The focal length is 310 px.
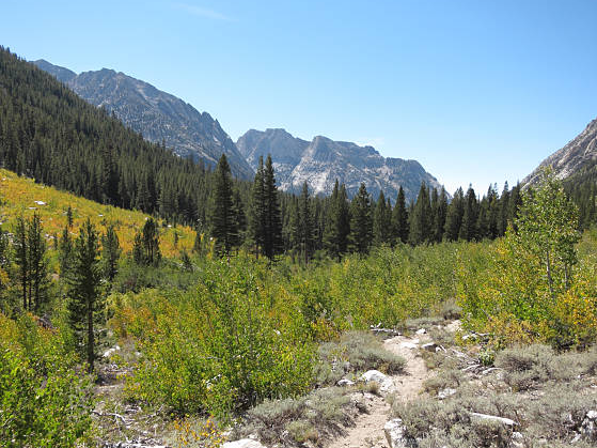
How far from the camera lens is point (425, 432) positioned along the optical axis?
4.91m

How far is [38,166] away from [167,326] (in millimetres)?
92791

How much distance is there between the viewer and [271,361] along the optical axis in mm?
7480

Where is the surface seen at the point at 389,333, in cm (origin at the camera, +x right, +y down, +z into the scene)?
(390, 468, 1309)

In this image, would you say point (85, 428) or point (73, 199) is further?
point (73, 199)

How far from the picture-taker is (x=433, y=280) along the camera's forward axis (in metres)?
18.2

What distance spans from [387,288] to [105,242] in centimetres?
3826

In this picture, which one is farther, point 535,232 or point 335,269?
point 335,269

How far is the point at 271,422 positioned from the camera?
244 inches

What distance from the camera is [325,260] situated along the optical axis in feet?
144

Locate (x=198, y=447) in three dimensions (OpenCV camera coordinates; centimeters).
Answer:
(-160, 358, 496)

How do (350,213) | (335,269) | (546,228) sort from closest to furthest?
(546,228) < (335,269) < (350,213)

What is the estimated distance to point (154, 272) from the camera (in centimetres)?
3634

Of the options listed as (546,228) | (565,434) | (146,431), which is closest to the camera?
(565,434)

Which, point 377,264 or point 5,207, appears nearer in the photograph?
point 377,264

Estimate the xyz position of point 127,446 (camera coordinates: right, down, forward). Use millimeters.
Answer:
(-2971, 3883, 5460)

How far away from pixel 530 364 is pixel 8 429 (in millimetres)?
9393

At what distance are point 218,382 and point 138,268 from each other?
33.6 meters

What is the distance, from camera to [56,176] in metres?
78.7

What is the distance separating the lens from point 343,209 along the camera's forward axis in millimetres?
48736

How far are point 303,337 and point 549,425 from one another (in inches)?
257

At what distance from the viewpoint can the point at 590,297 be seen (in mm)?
7121

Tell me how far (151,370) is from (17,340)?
10.9 metres
